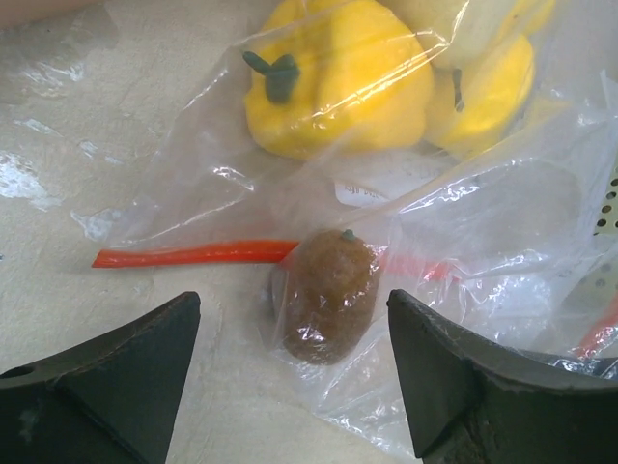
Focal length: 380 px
Taken left-right from the claw, the yellow pepper at <342, 77> is located 2 centimeters to the right.
Ignoring sideways offset, the yellow pepper at <342, 77> is ahead of the fingertips along the tool axis by 6 centimeters.
